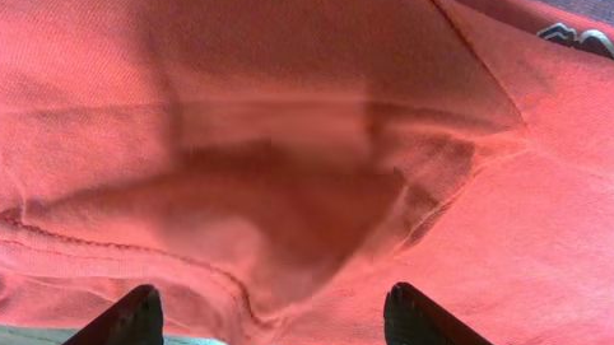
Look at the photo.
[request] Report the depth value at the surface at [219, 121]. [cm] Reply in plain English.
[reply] The distance between the lens and the surface at [219, 121] is 12.0 centimeters.
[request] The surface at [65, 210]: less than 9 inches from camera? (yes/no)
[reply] Yes
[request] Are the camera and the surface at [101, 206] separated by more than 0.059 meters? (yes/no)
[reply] Yes
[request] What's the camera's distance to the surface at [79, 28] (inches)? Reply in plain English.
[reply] Seen from the camera, the surface at [79, 28] lies at a depth of 4.1 inches.
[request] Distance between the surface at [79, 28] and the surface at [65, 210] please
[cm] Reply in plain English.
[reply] As the crow flies, the surface at [79, 28] to the surface at [65, 210] is 5.4 centimeters.
